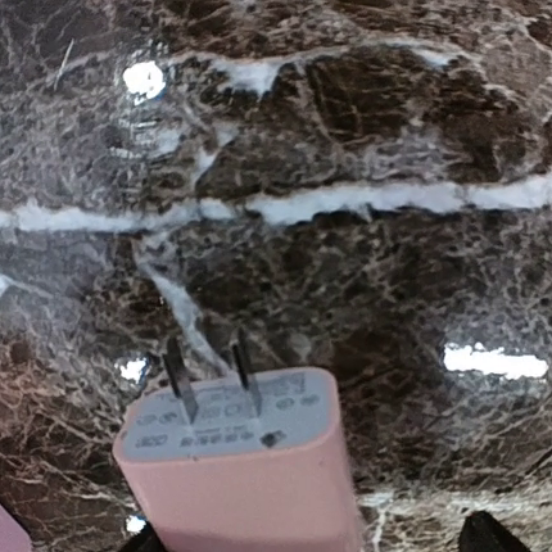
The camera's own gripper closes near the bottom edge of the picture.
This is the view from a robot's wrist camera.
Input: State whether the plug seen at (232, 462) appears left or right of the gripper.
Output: Left.
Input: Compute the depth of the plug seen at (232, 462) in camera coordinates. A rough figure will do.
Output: 3 inches.
